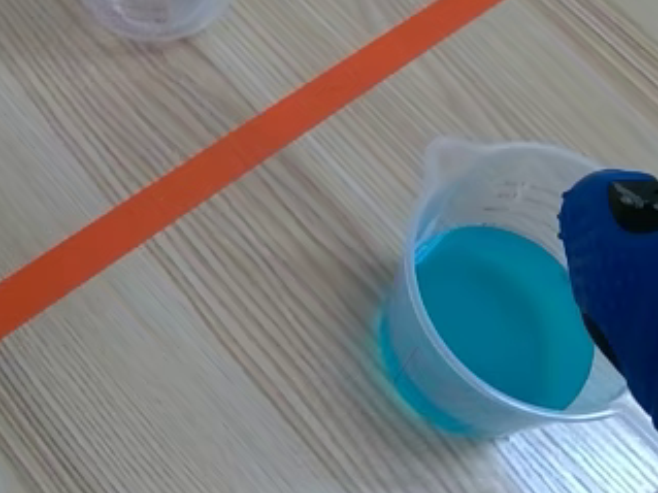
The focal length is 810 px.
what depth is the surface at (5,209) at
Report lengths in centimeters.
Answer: Maybe 32.7 centimeters.
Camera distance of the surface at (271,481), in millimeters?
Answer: That's 304 millimeters.
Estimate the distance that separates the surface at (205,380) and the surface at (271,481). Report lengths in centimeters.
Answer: It comes to 4.5 centimeters.
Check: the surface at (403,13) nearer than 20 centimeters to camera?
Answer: no
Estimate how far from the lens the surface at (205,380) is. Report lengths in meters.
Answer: Approximately 0.314 meters.
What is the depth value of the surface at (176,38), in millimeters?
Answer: Estimated at 366 millimeters.
